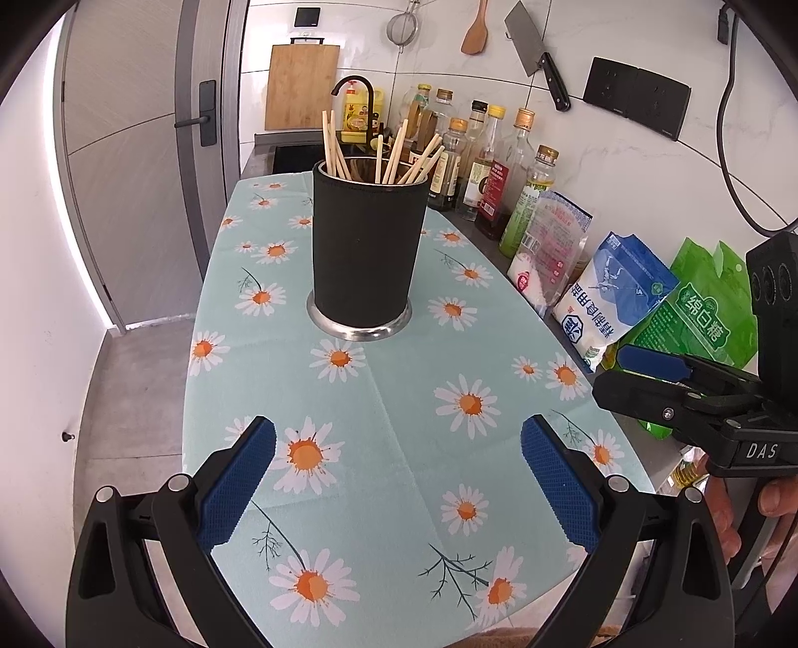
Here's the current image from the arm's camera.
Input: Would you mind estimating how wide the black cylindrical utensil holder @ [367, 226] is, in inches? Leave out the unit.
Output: 3.9
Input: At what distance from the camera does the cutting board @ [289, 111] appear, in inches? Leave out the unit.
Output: 34.6
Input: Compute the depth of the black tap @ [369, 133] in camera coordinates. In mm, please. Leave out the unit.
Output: 944
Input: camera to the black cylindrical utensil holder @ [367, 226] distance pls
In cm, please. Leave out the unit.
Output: 23.6
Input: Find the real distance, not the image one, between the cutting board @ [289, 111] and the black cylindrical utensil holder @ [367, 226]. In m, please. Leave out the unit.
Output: 1.059
